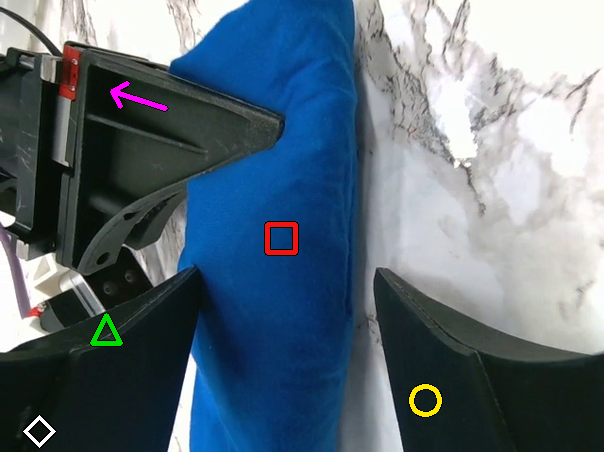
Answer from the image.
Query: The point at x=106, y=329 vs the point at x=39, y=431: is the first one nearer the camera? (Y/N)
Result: N
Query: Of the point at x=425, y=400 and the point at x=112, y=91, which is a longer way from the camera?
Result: the point at x=112, y=91
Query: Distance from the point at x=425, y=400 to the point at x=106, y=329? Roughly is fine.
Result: 3 in
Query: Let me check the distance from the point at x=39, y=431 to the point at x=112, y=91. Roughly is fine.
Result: 5 in
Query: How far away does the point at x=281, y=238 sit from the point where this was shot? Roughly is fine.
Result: 5 in
